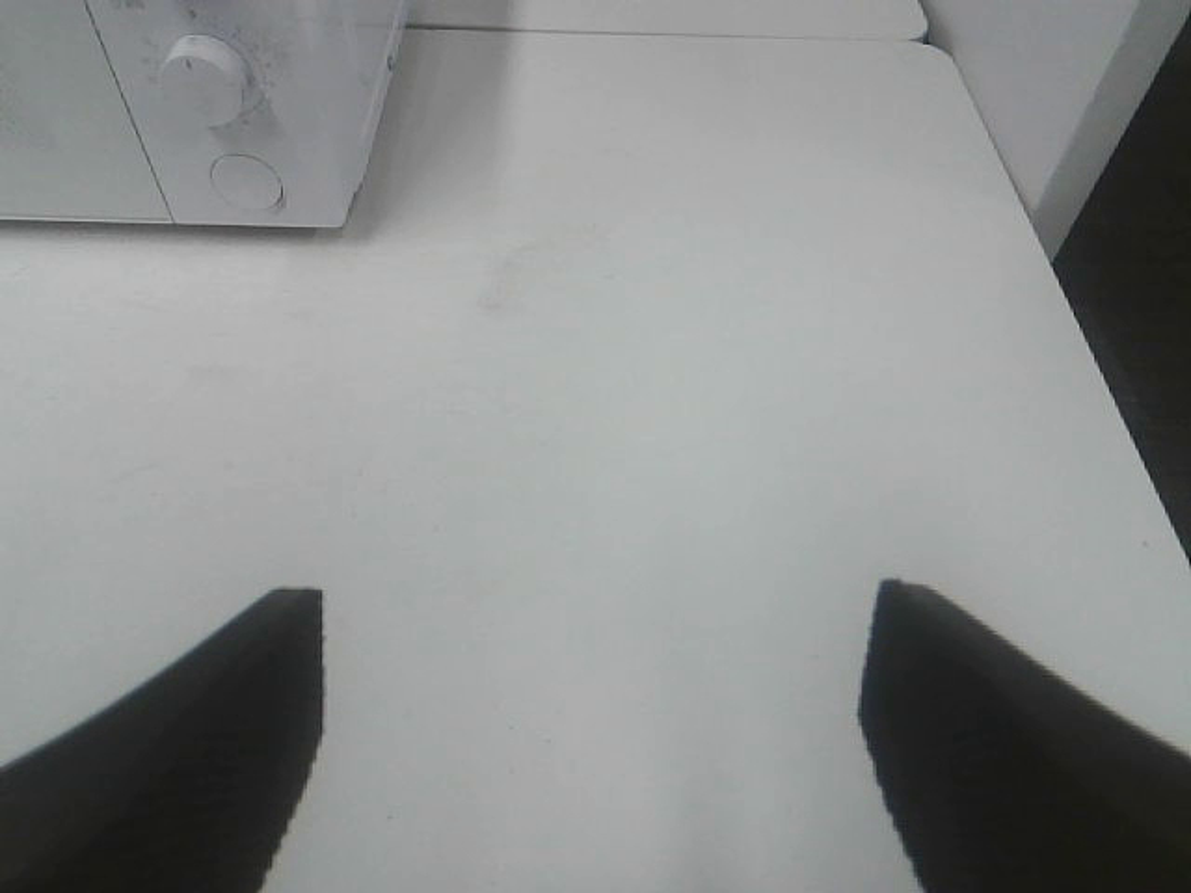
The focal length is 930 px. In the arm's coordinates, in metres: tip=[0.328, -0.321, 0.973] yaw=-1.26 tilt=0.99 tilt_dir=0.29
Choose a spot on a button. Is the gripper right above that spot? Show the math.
Button: pixel (246, 181)
Spot straight below the gripper: below the image
Offset right in the image: about -0.167 m
Offset up in the image: about 0.336 m
Image right, in the arm's axes = (cos(yaw), sin(yaw)) = (cos(-1.26), sin(-1.26)) = (0.306, -0.952)
Image up, in the arm's axes = (-sin(yaw), cos(yaw)) = (0.952, 0.306)
Move = offset right * image right + offset up * image up = -0.167 * (0.306, -0.952) + 0.336 * (0.952, 0.306) = (0.269, 0.262) m
Goal = tip + move = (0.328, -0.321) + (0.269, 0.262) = (0.597, -0.059) m
Distance to move = sqrt(0.269^2 + 0.262^2) = 0.376 m
Lined up (within 0.02 m)? 0.376 >= 0.02, so no
